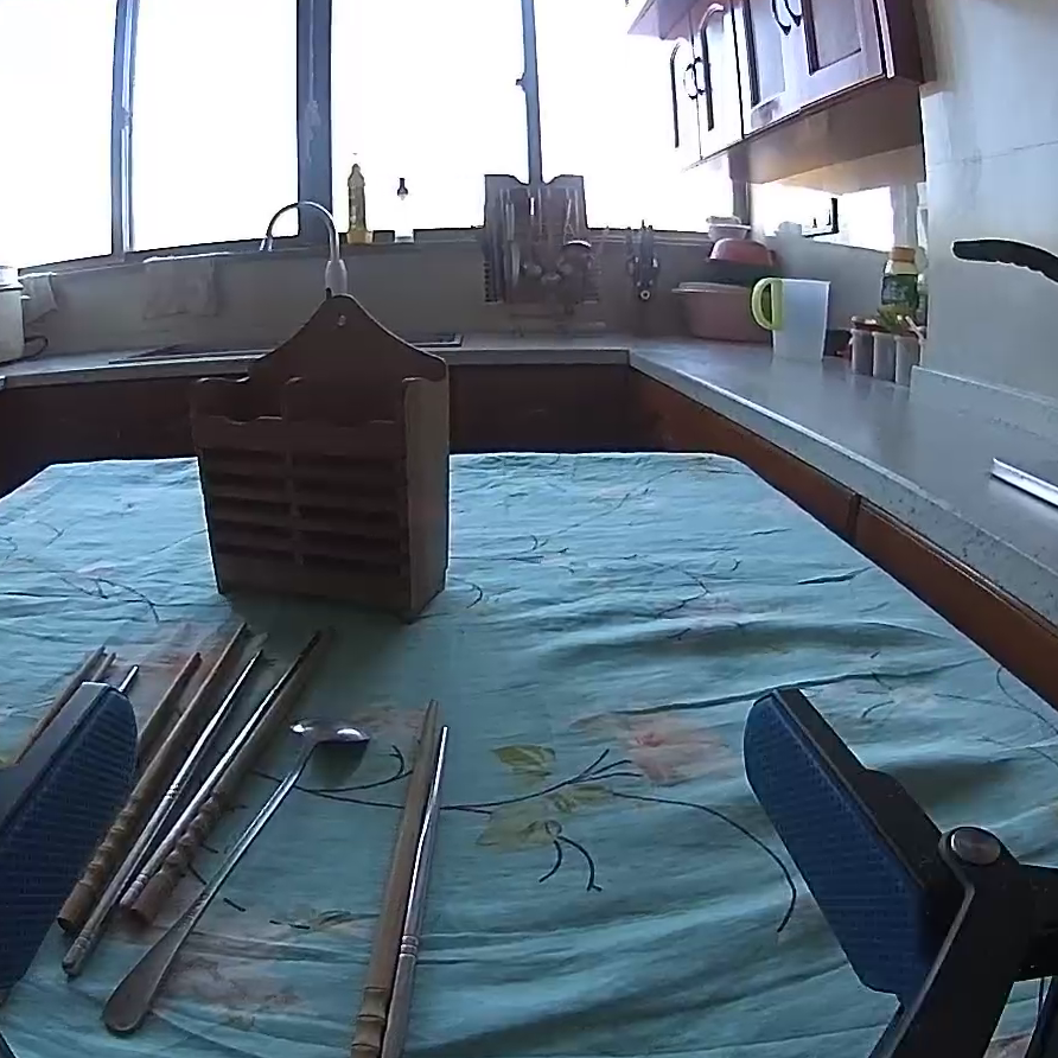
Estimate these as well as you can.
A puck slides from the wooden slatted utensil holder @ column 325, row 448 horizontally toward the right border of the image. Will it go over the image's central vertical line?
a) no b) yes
b
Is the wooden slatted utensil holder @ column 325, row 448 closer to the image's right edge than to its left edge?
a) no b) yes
a
